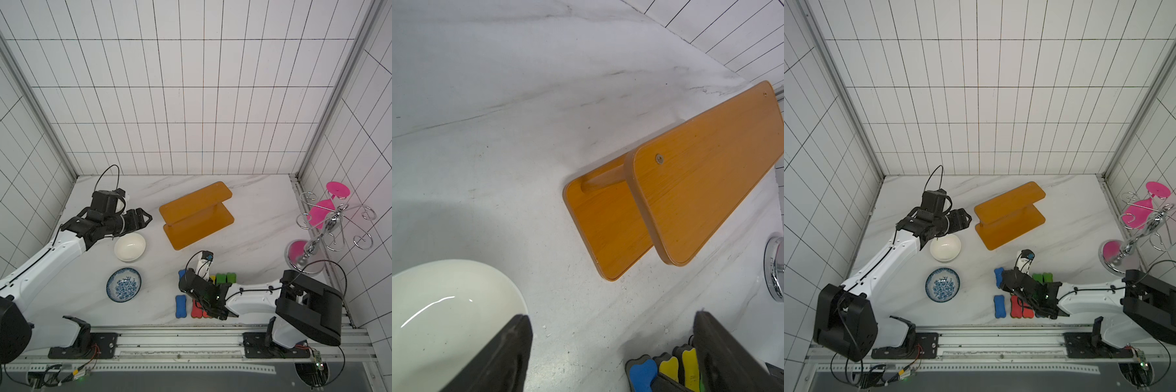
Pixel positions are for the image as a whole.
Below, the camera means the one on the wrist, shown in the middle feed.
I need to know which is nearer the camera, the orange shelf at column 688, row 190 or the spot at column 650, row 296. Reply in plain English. The orange shelf at column 688, row 190, I think.
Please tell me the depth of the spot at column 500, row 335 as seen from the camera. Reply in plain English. Its depth is about 0.080 m.
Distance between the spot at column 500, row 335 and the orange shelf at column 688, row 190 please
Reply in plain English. My estimate is 0.161 m.
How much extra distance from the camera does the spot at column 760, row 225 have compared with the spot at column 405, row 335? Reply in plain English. 0.306 m behind.
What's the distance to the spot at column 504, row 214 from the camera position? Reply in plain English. Maybe 0.250 m.
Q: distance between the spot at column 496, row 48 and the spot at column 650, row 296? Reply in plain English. ~0.370 m
